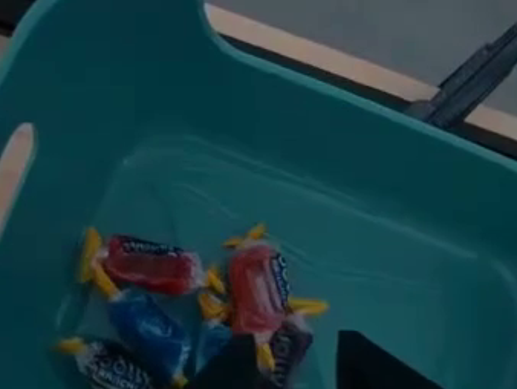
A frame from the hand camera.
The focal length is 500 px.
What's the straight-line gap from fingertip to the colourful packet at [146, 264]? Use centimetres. approximately 7.6 cm
